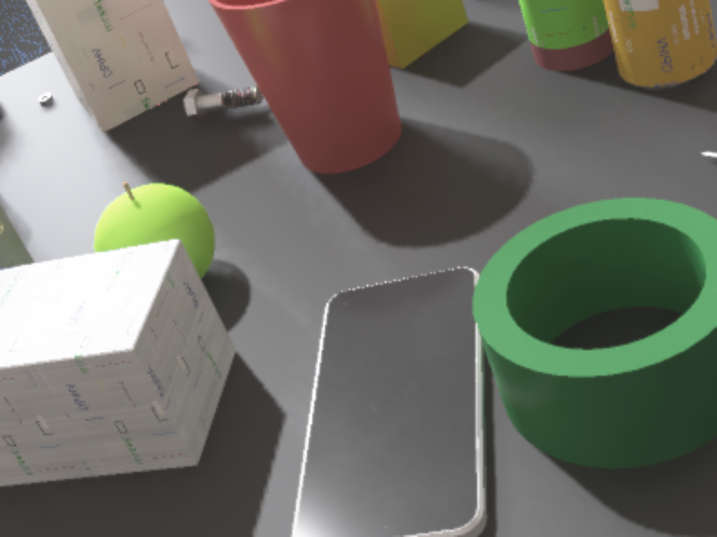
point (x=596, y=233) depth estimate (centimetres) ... 48.3
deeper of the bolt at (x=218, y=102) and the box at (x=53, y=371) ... bolt
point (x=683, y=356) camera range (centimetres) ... 41.0
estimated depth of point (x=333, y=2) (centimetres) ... 59.6
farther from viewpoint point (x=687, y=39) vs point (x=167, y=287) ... point (x=687, y=39)
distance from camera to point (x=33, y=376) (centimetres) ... 49.1
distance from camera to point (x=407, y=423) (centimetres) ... 48.1
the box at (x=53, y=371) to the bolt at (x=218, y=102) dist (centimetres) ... 31.0
